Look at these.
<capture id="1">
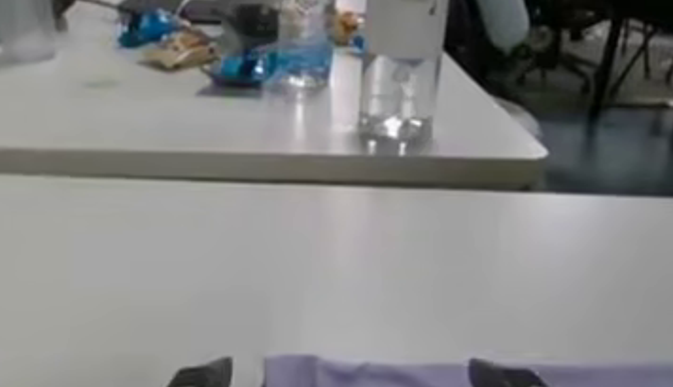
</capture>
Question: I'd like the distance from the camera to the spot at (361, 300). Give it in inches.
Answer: 13.1

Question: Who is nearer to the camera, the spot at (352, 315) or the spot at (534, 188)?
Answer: spot at (352, 315)

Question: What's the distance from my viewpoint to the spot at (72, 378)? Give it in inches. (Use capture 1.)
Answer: 10.6

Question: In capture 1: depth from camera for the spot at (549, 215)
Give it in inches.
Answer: 17.0

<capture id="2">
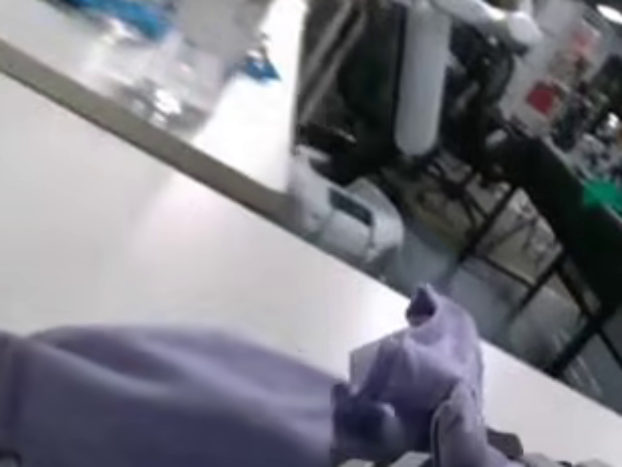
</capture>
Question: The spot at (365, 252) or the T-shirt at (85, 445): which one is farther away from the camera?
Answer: spot at (365, 252)

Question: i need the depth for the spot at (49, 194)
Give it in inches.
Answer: 17.4

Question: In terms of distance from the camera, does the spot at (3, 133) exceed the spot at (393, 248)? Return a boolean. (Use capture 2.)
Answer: false

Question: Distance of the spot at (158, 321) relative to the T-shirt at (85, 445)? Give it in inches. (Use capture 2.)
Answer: 4.8

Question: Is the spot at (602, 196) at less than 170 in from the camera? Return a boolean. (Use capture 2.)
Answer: true

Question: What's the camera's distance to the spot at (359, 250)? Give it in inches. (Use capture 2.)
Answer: 89.3

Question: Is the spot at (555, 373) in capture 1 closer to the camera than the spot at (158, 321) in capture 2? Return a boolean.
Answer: true

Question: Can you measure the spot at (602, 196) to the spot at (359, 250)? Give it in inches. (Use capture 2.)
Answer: 38.4

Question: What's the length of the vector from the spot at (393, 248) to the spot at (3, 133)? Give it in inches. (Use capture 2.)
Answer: 78.5

